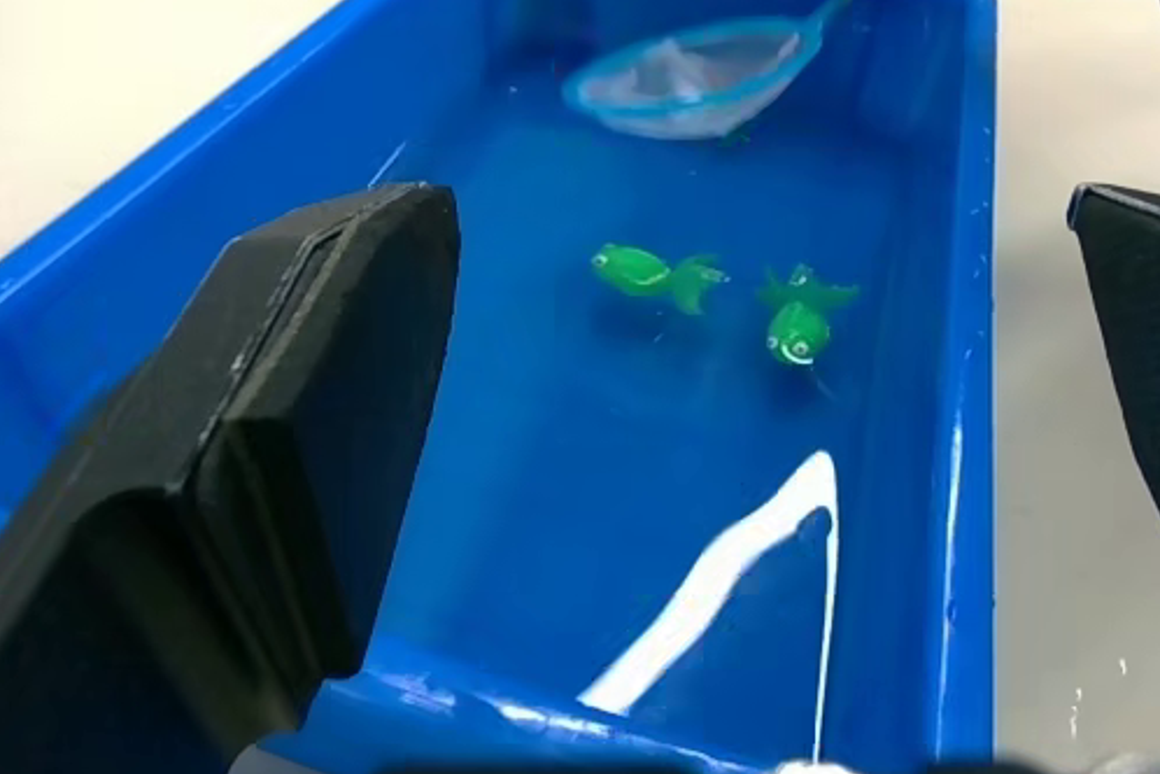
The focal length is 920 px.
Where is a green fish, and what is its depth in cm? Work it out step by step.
Location: (627, 269)
Edges: (595, 271), (711, 287)
Size in pixels = √((711 - 595)² + (287 - 271)²) = 117 px
True size ≈ 3.4 cm
Depth = focal length × true size / size in pixels = 920 × 3.4 / 117 = 26.7 cm
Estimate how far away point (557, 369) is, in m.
0.244
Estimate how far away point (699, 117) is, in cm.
33.5
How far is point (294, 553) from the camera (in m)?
0.062
